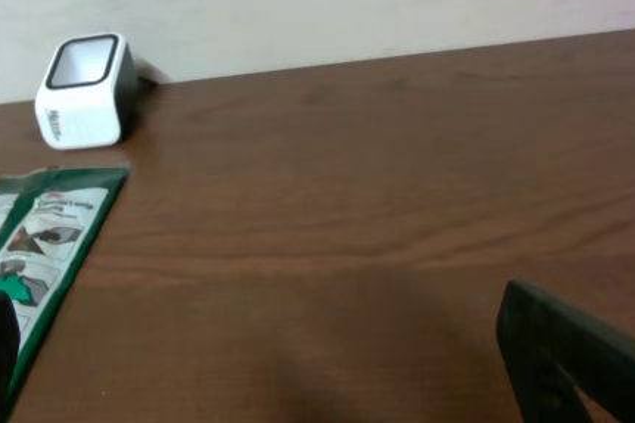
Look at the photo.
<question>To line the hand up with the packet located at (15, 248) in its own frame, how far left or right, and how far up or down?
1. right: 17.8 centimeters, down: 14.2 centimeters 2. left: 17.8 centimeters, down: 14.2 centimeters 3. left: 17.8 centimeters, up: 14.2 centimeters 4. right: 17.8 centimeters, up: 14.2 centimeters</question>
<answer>2</answer>
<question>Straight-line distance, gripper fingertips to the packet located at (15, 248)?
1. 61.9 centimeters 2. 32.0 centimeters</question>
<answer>2</answer>
